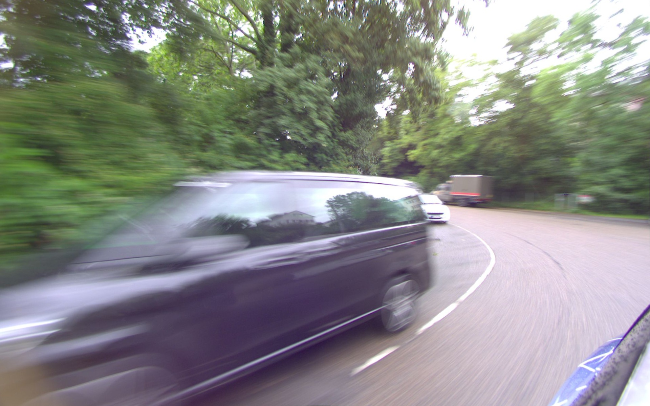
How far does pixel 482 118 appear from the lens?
3289 cm

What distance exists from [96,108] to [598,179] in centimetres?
3615

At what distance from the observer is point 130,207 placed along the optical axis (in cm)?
358

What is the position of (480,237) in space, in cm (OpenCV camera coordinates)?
(598, 137, 1257)

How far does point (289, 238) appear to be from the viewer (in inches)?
188

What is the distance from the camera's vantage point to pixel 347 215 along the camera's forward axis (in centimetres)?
372

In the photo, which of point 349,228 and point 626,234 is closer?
point 349,228

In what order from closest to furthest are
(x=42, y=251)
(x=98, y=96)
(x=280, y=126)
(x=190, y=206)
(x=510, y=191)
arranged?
1. (x=190, y=206)
2. (x=42, y=251)
3. (x=98, y=96)
4. (x=280, y=126)
5. (x=510, y=191)

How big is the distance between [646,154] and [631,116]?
12064 millimetres

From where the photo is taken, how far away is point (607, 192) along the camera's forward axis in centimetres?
2726

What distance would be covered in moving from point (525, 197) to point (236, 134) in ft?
106

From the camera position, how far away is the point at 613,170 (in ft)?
95.1

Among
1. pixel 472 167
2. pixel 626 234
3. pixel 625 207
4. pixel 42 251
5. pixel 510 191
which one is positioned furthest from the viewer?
pixel 472 167

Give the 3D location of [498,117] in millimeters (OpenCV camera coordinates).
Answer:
(16638, -7351, 31414)

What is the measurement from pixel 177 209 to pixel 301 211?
1112 mm

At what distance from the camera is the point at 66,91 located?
5125 mm

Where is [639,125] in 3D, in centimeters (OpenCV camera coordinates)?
(2225, -494, 2345)

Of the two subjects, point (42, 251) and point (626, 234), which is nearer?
point (42, 251)

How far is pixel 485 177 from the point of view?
3217 centimetres

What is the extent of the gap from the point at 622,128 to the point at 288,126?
69.9 ft

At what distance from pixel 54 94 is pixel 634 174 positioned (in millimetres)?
40841

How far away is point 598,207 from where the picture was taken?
2762 cm

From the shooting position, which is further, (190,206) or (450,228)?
(450,228)
